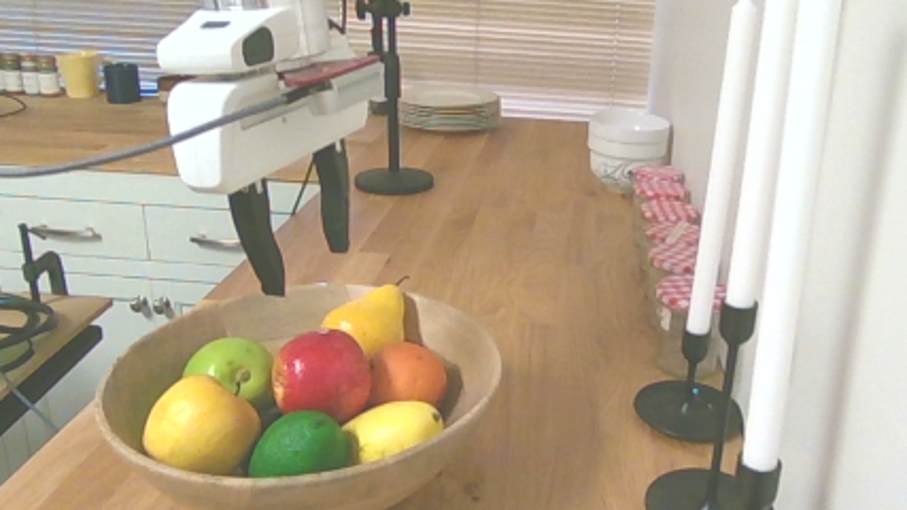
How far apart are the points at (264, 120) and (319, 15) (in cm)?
8.4
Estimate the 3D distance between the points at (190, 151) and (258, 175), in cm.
5.2
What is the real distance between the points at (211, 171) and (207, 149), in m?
0.01
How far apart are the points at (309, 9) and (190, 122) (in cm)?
11.5
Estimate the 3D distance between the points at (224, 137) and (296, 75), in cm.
8.2
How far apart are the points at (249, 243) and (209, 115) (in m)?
0.12
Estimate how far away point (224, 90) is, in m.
0.54
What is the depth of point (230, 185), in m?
0.56
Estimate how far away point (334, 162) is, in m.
0.69
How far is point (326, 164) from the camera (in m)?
0.69
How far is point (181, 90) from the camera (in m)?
0.55
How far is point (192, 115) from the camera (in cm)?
54.4
